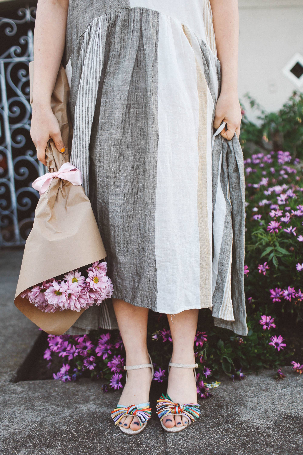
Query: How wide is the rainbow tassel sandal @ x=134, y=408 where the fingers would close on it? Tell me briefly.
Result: The rainbow tassel sandal @ x=134, y=408 is approximately 8.4 centimetres in width.
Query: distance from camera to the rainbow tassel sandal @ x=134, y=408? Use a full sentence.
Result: From the look of it, the rainbow tassel sandal @ x=134, y=408 is 96.4 centimetres from the camera.
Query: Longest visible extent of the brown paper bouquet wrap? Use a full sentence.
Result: The physical length of the brown paper bouquet wrap comes to roughly 62.5 centimetres.
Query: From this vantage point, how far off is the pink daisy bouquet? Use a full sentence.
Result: From the look of it, the pink daisy bouquet is 88.5 centimetres from the camera.
